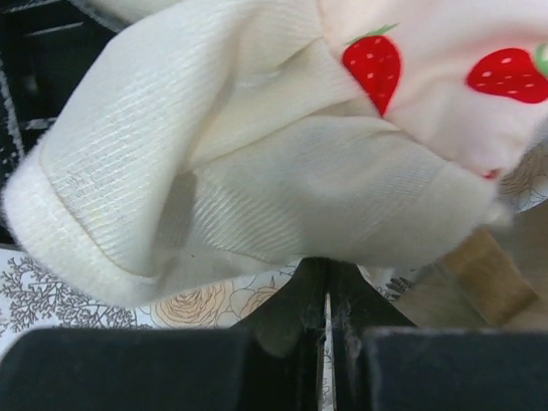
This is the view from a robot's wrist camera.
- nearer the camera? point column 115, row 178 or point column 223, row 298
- point column 115, row 178
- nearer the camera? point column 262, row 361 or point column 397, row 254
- point column 262, row 361
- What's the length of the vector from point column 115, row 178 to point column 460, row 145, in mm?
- 66 mm
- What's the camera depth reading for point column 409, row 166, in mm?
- 80 mm
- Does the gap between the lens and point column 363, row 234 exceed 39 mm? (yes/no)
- yes
